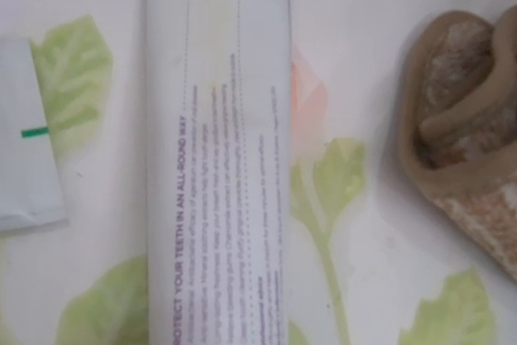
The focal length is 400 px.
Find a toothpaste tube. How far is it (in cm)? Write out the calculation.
Pixel: (218, 180)
Edge pixels: (147, 257), (284, 258)
Size in pixels = √((284 − 147)² + (258 − 257)²) = 137 px
True size ≈ 3.2 cm
Depth = focal length × true size / size in pixels = 400 × 3.2 / 137 = 9.3 cm
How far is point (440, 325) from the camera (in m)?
0.119
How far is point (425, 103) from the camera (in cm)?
13.0
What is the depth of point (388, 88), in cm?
13.4
